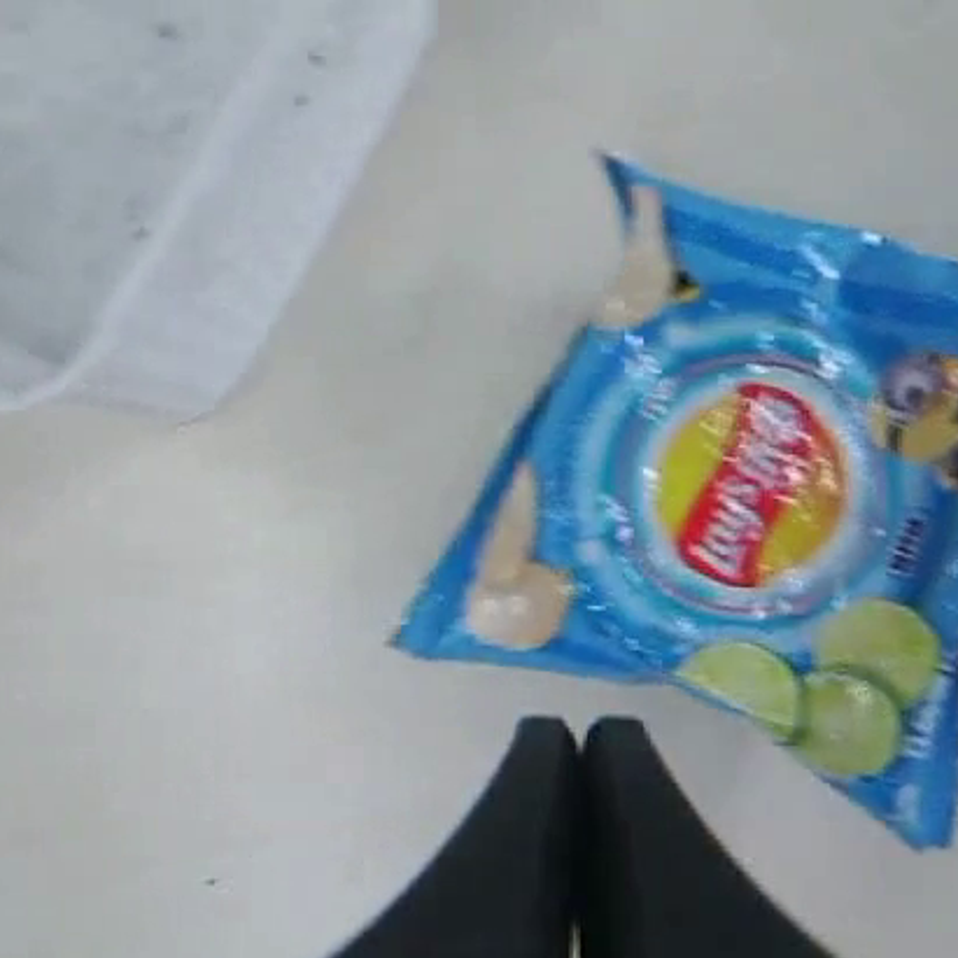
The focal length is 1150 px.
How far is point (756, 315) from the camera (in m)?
0.243
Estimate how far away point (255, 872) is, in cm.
28.3
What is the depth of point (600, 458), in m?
0.245
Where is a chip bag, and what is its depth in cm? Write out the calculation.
Position in the image: (749, 506)
Edges: (691, 691), (875, 233)
Apparent size = √((875 - 691)² + (691 - 233)²) = 494 px
Real size ≈ 10.1 cm
Distance = focal length · real size / apparent size = 1150 · 10.1 / 494 = 23.5 cm
